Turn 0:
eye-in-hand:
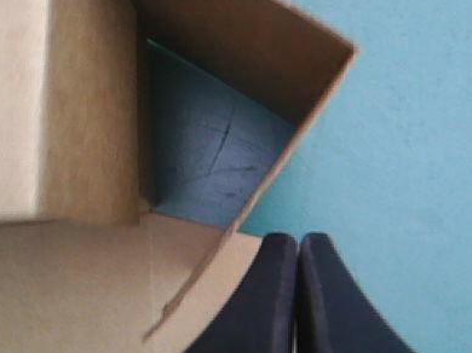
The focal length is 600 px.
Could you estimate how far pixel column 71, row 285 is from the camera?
34.9 cm

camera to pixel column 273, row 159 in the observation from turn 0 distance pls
35.2 cm

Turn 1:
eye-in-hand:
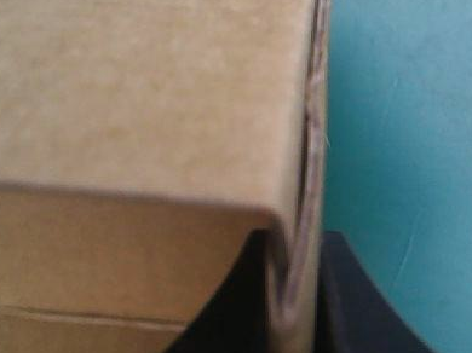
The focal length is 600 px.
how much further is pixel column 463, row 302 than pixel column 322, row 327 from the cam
14.2 cm

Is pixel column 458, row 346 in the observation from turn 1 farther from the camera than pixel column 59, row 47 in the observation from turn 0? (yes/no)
yes

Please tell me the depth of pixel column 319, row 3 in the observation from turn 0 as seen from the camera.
36.0 cm

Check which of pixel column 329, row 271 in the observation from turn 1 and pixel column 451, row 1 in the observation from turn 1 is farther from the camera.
pixel column 451, row 1 in the observation from turn 1

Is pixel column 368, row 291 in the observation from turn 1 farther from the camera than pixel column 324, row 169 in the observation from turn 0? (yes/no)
no

